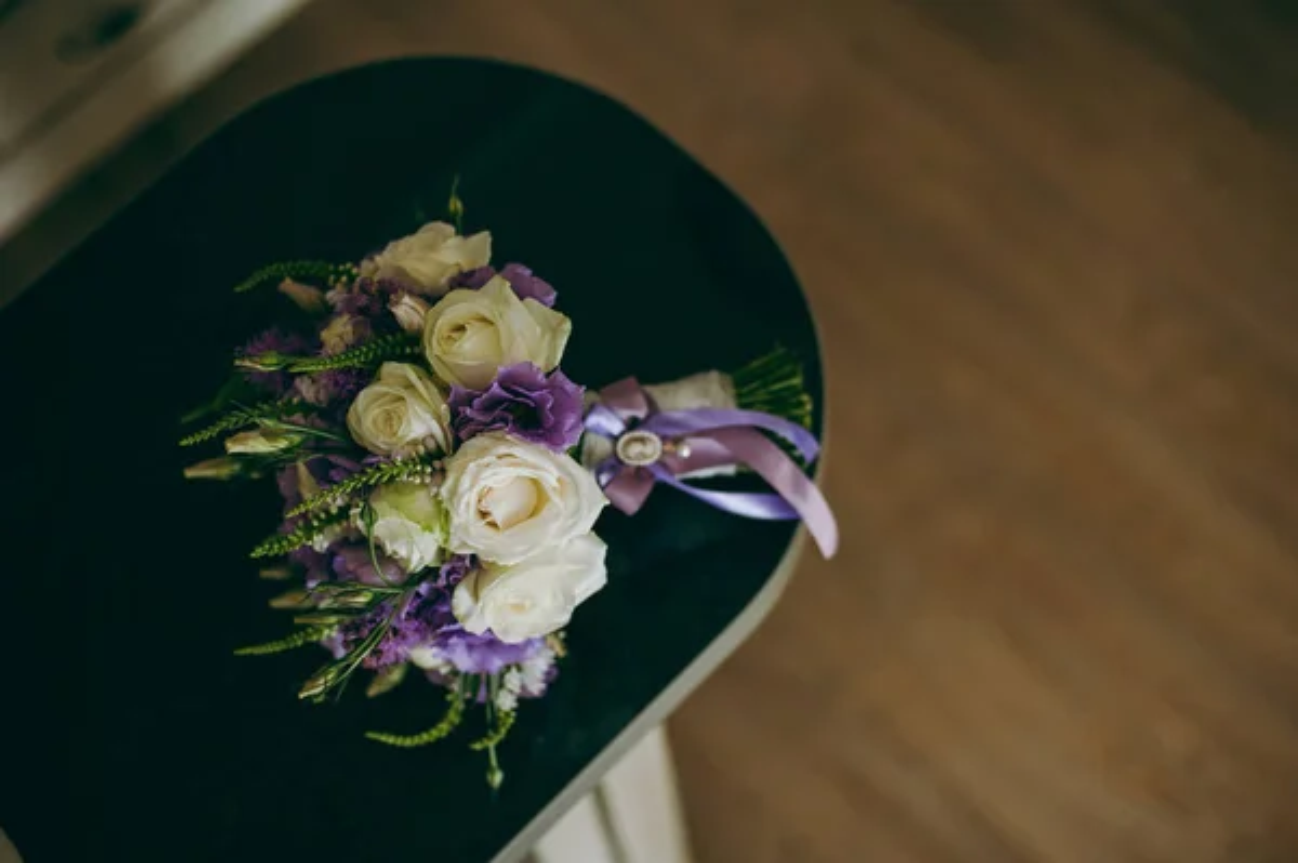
Could you check which is nearer to the camera, the white rose seen at <515, 498> or the ribbon bow? white rose
How far away does the ribbon tail seen at <784, 483> sit from the point where this was shot (mm)? 938
what is distance of the bouquet to the camera
[mm] 756
